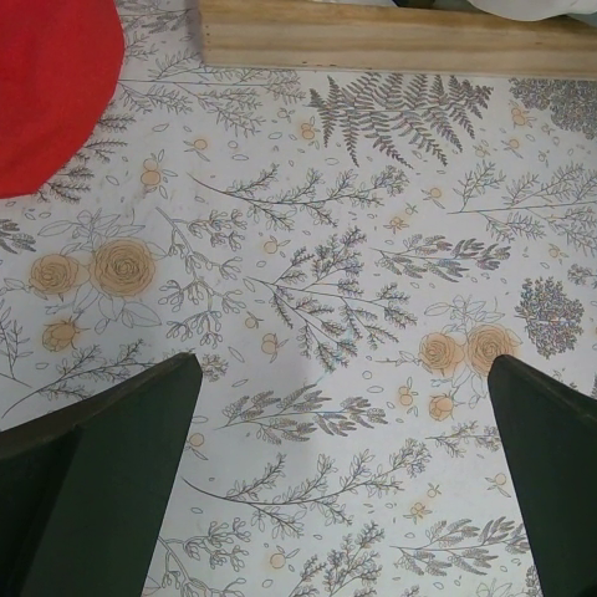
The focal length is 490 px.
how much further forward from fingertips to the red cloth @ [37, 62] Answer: Estimated 22.7 cm.
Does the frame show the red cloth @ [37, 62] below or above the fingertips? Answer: The red cloth @ [37, 62] appears above the fingertips in the frame.
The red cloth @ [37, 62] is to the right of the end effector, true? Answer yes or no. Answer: No
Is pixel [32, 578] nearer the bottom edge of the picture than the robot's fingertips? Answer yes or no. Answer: Yes.
